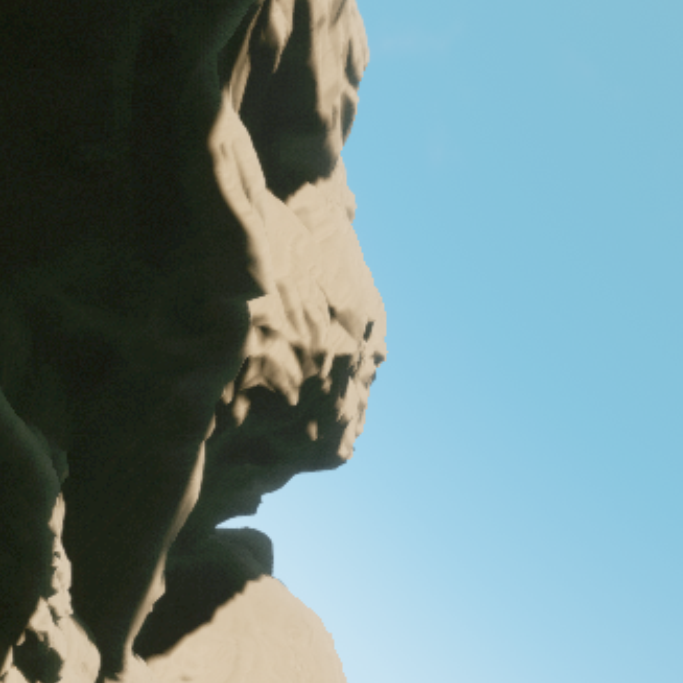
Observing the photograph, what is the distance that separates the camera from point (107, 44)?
18211 millimetres

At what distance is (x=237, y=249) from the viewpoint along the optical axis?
27177 mm

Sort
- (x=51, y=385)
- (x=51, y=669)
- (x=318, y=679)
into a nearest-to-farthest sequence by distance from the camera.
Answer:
(x=51, y=669) → (x=51, y=385) → (x=318, y=679)

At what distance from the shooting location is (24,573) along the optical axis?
1804cm

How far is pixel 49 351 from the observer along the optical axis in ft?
80.2

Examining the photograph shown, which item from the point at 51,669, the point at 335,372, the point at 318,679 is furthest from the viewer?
the point at 335,372

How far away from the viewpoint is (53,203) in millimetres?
20529

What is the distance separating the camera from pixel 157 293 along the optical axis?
87.2 ft

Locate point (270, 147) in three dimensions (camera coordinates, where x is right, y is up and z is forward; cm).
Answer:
(-531, 1444, 4896)

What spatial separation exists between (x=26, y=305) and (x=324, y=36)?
3356 cm

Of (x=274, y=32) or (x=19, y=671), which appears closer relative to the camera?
(x=19, y=671)

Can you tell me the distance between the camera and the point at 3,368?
798 inches

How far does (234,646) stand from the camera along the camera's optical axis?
1591 inches

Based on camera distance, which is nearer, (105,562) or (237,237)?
(237,237)

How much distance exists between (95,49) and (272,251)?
22.9 m

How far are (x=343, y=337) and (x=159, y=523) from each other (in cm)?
1953

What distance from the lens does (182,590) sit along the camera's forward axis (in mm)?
42029

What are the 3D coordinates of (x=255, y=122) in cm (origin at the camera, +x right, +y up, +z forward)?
(-573, 1461, 4386)

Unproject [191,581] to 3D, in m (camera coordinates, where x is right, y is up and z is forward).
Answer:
(-9.55, -15.08, 42.86)

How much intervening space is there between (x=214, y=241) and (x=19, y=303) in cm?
771

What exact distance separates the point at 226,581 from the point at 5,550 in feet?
96.9

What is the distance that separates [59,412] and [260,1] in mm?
23348

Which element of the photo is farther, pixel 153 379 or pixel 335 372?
pixel 335 372
